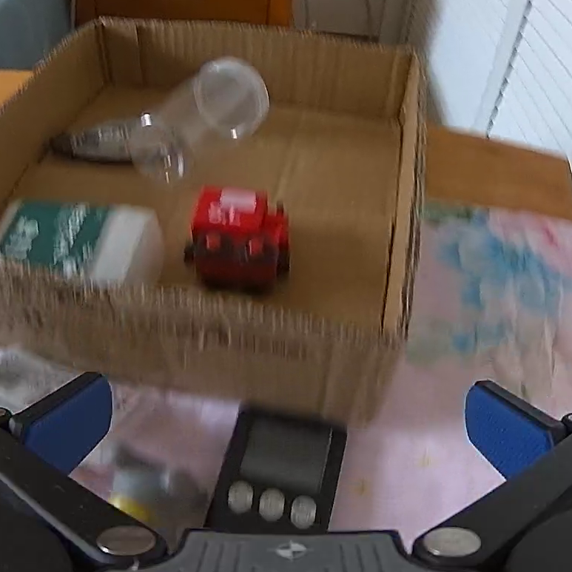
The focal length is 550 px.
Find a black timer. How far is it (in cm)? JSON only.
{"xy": [284, 468], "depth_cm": 23.5}
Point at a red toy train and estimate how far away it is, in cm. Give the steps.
Position in the image: (240, 240)
Edge pixels: (233, 290), (243, 189)
Size in the image = sqrt((243 - 233)^2 + (290 - 189)^2) = 101 px
Physical size ≈ 5.4 cm
Distance from the camera = focal length * physical size / size in the image = 550 * 5.4 / 101 = 29.4 cm
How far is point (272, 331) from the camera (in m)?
0.205
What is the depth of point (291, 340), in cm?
20.7
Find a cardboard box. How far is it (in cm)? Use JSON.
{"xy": [162, 317], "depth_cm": 21.2}
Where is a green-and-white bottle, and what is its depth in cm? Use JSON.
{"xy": [73, 240], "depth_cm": 25.4}
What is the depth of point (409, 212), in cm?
25.4
